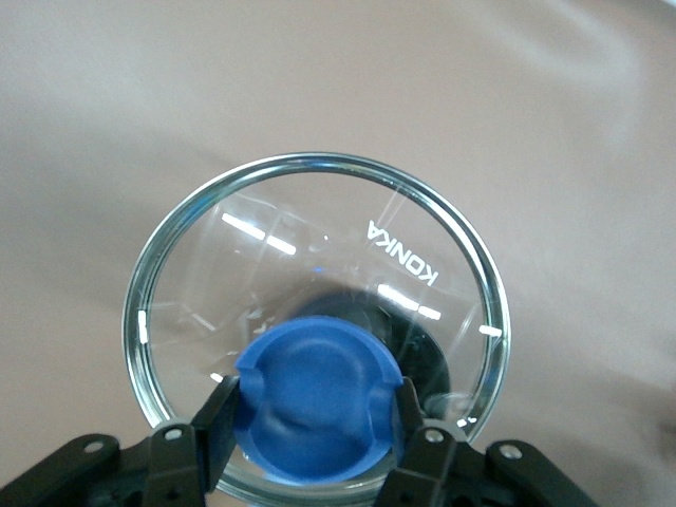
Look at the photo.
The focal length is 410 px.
<question>What's the distance from my viewpoint to the spot at pixel (22, 288) (m)? Return JSON.</question>
<answer>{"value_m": 0.395}</answer>
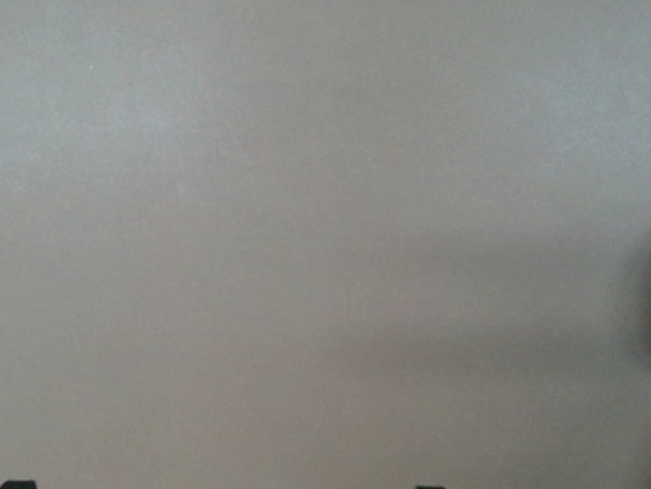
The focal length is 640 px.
<question>What's the distance from my viewpoint to the spot at pixel (480, 216) (m)? Return JSON.</question>
<answer>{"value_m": 0.607}</answer>
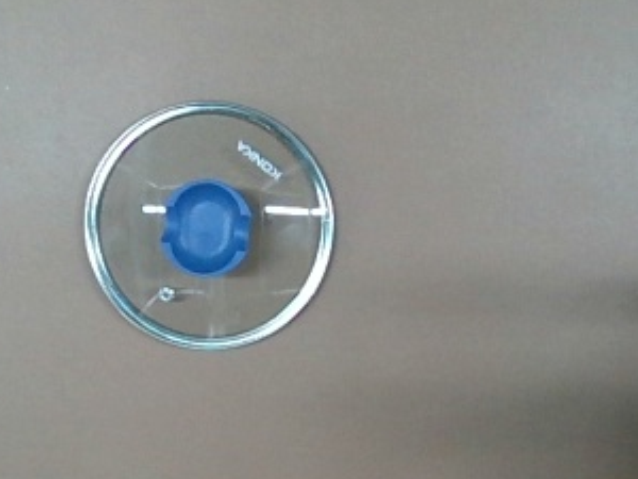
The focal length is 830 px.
<question>What's the distance from my viewpoint to the spot at pixel (443, 207) (m)? Return JSON.</question>
<answer>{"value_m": 0.589}</answer>
